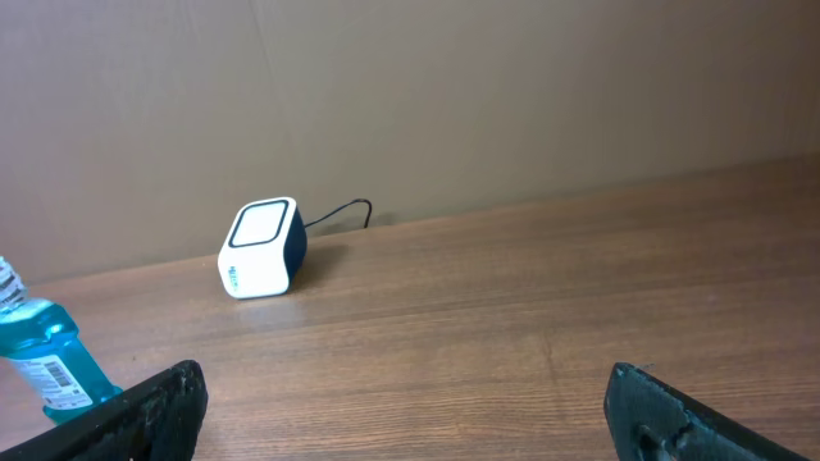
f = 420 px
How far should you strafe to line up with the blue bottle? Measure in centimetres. 27.6 centimetres left to line up with the blue bottle.
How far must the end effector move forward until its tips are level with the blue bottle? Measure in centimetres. Approx. 17.2 centimetres.
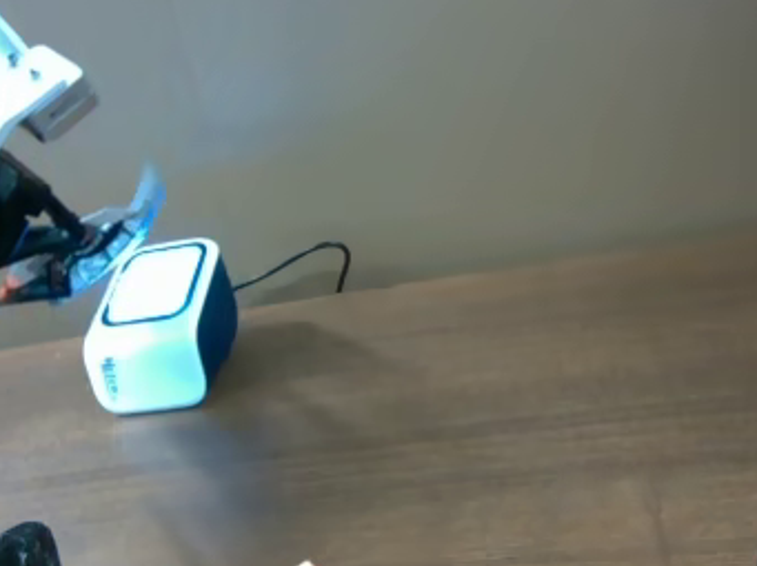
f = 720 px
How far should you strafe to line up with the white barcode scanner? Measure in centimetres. 17.6 centimetres left to line up with the white barcode scanner.
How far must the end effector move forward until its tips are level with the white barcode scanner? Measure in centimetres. Approx. 37.4 centimetres.
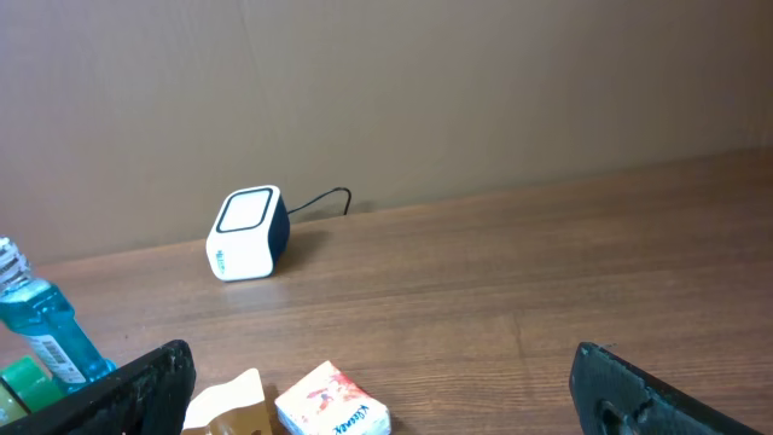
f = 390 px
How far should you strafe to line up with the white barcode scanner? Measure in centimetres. 17.5 centimetres left to line up with the white barcode scanner.
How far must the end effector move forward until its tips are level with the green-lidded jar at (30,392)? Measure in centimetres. Approx. 16.2 centimetres.
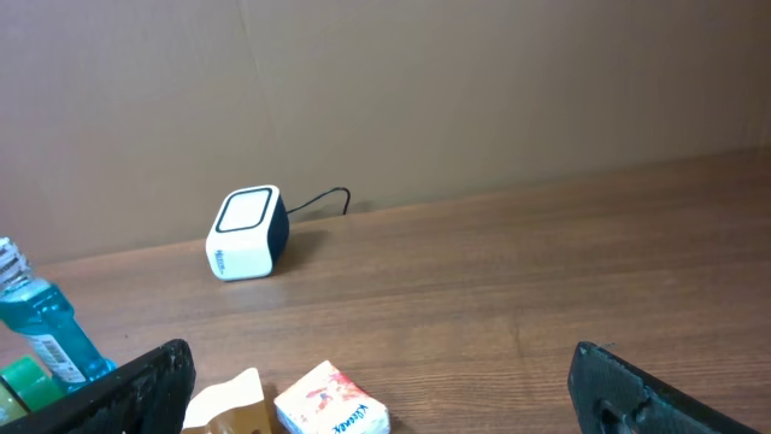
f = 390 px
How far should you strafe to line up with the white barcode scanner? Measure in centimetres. 17.6 centimetres left to line up with the white barcode scanner.
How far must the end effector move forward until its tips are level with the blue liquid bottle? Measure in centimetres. Approx. 17.5 centimetres.
